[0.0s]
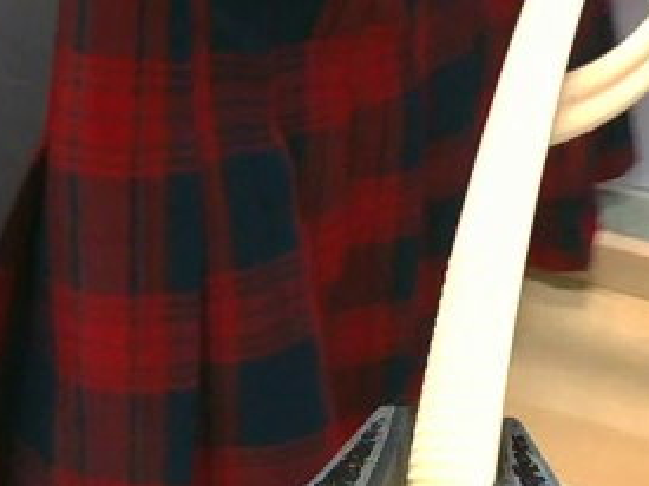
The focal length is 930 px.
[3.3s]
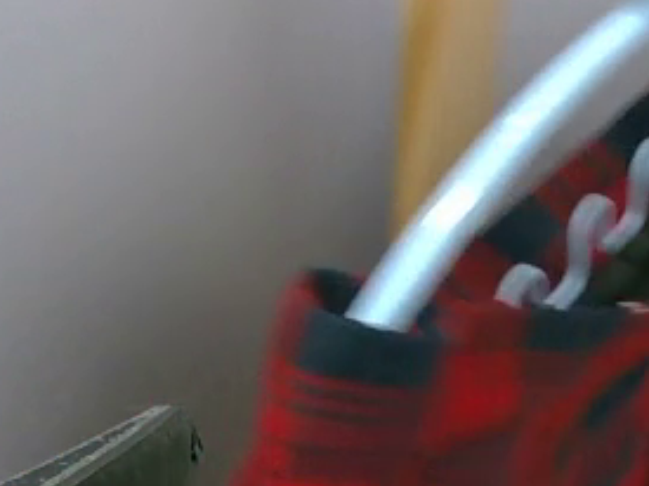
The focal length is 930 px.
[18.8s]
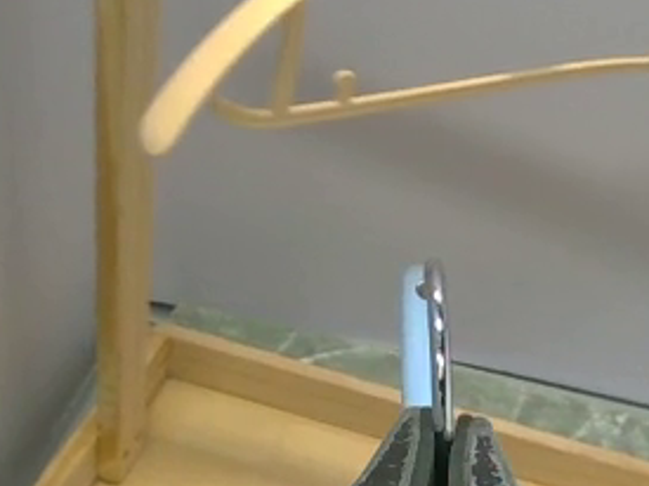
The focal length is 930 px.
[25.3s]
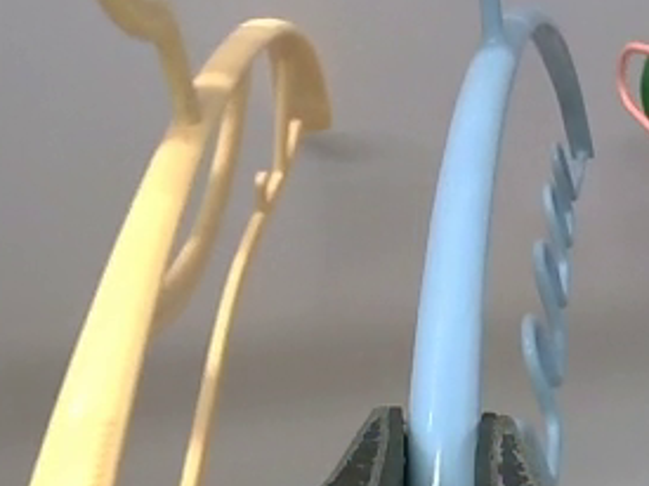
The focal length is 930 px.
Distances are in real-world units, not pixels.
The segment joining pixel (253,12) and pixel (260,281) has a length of 15.4 cm.
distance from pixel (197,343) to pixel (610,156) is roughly 26.5 cm
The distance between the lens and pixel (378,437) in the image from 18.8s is 78.6 cm.
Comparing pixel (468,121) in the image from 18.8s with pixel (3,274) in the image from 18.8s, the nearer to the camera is pixel (3,274) in the image from 18.8s.
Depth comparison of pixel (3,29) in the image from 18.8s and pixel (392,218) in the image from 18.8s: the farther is pixel (392,218) in the image from 18.8s.
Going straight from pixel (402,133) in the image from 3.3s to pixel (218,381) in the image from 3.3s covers 15.6 cm.
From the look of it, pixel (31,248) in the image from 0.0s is 34.0 cm from the camera.
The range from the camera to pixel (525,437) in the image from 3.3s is 29.3 cm.
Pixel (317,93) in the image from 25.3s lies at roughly 46.5 cm from the camera.
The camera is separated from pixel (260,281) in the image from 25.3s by 54.0 cm.
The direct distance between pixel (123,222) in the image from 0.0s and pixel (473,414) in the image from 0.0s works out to 22.9 cm.
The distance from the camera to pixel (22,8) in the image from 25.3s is 43.9 cm.
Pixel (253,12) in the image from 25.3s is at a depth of 45.8 cm.
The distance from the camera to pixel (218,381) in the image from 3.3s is 42.5 cm.
